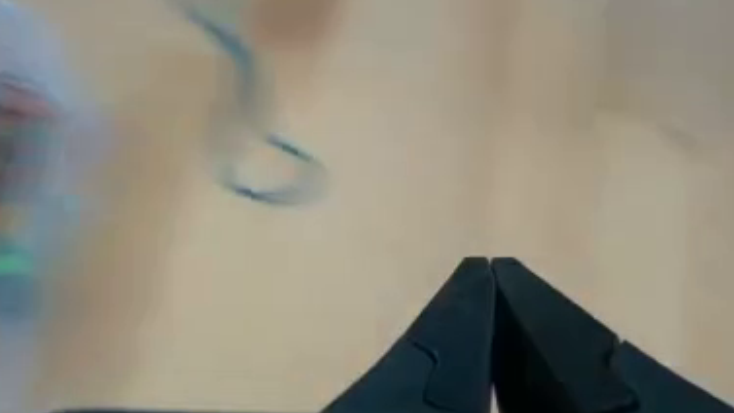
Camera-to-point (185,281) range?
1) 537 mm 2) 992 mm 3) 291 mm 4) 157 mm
3

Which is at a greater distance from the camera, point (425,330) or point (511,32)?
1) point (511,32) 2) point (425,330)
1

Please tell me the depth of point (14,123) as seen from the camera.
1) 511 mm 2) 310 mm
2

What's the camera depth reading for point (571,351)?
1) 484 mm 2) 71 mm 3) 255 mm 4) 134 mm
2

